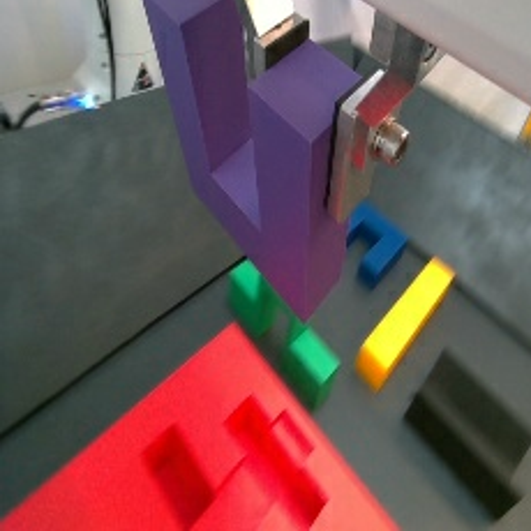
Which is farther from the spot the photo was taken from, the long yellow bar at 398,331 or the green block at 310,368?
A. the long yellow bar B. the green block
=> A.
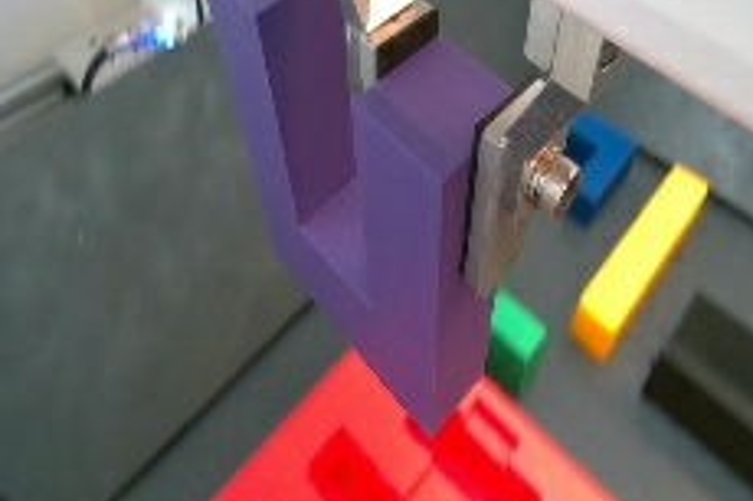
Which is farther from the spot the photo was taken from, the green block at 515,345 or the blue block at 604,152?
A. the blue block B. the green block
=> A.
